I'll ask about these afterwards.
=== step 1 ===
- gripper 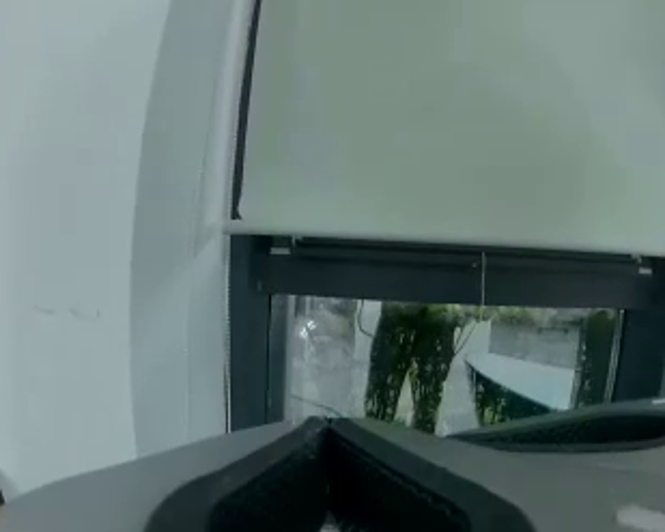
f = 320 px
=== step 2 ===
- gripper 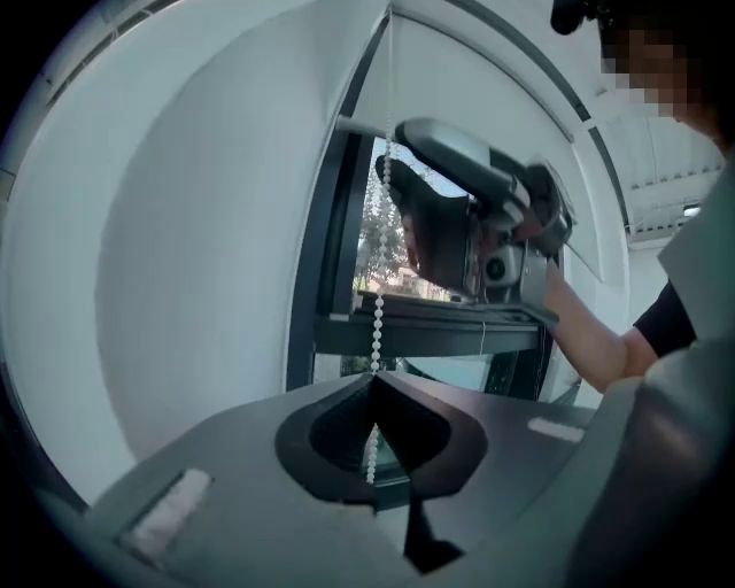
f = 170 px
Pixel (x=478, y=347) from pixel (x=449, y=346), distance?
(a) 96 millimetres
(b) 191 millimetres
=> (a) 96 millimetres
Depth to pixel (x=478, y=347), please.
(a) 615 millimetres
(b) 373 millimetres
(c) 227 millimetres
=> (b) 373 millimetres
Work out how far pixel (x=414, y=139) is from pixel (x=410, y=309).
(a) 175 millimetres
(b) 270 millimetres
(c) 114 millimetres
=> (b) 270 millimetres
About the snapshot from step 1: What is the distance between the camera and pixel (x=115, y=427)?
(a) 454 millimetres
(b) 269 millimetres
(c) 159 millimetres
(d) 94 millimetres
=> (b) 269 millimetres
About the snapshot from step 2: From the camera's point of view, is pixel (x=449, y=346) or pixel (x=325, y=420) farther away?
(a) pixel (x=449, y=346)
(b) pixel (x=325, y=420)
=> (a) pixel (x=449, y=346)
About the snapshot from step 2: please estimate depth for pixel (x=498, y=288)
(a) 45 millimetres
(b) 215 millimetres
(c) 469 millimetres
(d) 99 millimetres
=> (d) 99 millimetres
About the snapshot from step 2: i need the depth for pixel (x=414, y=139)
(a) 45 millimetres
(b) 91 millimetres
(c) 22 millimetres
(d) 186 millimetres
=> (b) 91 millimetres
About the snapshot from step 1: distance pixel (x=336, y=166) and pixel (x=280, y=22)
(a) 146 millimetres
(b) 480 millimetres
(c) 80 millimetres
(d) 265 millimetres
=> (d) 265 millimetres
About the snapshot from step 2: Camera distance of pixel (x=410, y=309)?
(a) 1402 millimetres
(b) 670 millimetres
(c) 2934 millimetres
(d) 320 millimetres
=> (d) 320 millimetres
